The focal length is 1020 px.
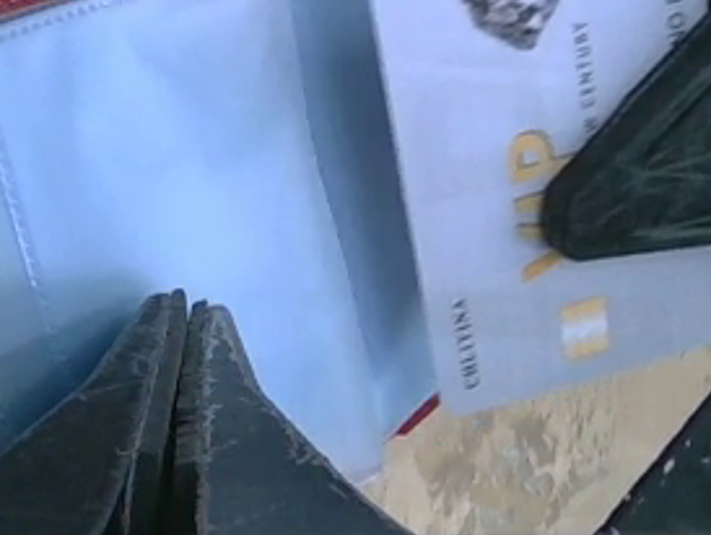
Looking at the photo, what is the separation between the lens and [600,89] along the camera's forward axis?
0.546 ft

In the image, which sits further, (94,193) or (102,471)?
(94,193)

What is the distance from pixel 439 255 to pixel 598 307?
0.103ft

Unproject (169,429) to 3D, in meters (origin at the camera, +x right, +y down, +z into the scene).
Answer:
(-0.018, 0.015, 0.097)

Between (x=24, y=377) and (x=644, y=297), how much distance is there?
0.107 meters

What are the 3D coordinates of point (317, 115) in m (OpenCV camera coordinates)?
(-0.007, -0.026, 0.175)

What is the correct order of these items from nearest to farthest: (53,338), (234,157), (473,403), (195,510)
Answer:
(195,510) < (53,338) < (234,157) < (473,403)

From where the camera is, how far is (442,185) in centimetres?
16.6

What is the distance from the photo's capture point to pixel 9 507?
76 millimetres

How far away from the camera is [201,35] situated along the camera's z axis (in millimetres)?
153

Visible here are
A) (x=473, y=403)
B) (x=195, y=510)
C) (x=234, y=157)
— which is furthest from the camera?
(x=473, y=403)

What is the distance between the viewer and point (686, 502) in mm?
351

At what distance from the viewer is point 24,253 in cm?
13.1

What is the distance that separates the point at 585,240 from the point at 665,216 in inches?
0.53

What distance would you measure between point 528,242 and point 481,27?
0.125 feet

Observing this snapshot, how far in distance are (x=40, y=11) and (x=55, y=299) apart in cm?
3.9

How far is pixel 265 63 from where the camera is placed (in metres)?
0.164

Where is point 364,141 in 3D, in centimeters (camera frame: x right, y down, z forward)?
(0.1, -2.3, 18.5)

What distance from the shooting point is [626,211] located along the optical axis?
16.9cm

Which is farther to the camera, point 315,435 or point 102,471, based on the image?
point 315,435

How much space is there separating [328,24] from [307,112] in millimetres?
17

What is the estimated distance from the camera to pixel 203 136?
155 mm
